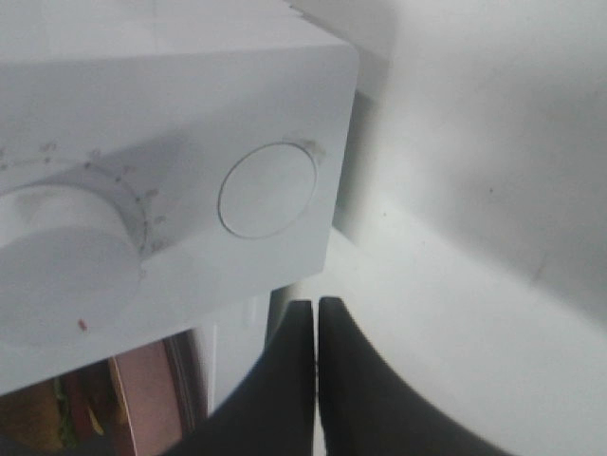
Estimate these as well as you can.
As the crow flies, the spot at (348, 153) to the dial near (57, 247) is 11.2 cm.
In camera coordinates, the dial near (57, 247) has a depth of 10.3 cm.
From the viewpoint of this photo, the round button near (267, 190) is 14.7 cm away.
The distance between the lens and the spot at (321, 390) is 7.8 cm.
